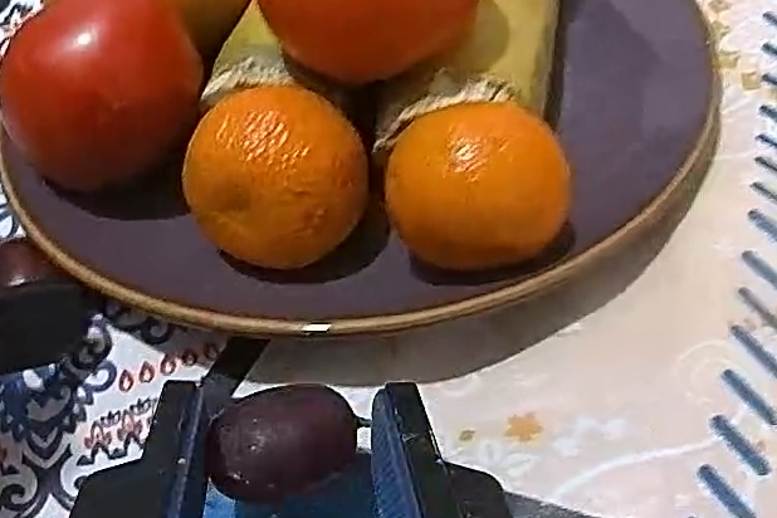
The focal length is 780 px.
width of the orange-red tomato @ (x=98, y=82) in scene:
5 centimeters
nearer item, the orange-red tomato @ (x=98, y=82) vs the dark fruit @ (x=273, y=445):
the dark fruit
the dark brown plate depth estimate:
18 centimeters
